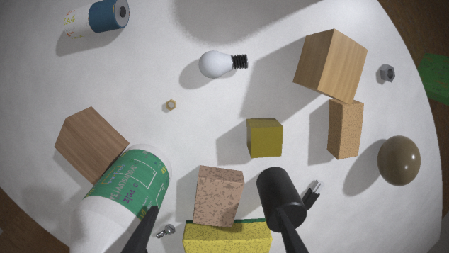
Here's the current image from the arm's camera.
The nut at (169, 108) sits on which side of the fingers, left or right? left
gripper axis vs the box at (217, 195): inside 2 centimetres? No
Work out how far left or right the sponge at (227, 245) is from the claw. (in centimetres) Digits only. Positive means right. +1.3
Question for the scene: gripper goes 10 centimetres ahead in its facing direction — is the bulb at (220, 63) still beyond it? No
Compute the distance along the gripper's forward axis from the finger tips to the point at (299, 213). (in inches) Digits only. 0.9
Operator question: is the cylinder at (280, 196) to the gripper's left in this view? No
